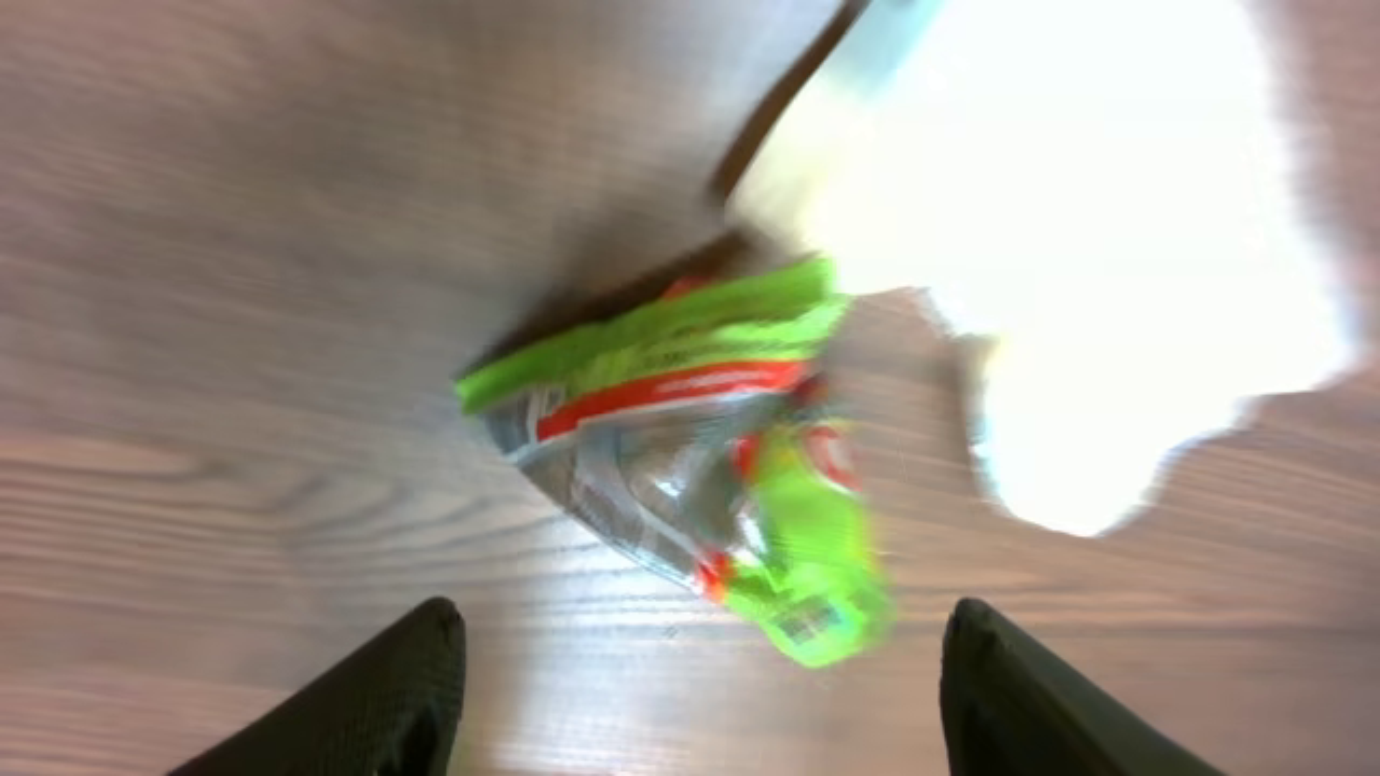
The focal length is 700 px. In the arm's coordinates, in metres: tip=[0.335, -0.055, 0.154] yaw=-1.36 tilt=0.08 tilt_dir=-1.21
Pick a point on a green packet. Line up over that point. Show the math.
Green packet: at (626, 408)
Going straight down, the gripper lands at: (660, 329)
Offset right in the image ≈ -0.011 m
Offset up in the image ≈ -0.022 m
Image right, in the arm's axes = (cos(yaw), sin(yaw)) = (cos(-1.36), sin(-1.36)) = (0.209, -0.978)
Image up, in the arm's axes = (-sin(yaw), cos(yaw)) = (0.978, 0.209)
Move = offset right × image right + offset up × image up = -0.011 × (0.209, -0.978) + (-0.022) × (0.978, 0.209) = (-0.024, 0.006) m
New position = tip + move = (0.335, -0.055) + (-0.024, 0.006) = (0.311, -0.049) m
Distance to move = √((-0.024)² + 0.006²) = 0.025 m
Lined up to begin with (within 0.02 m)? 0.025 ≥ 0.02, so no
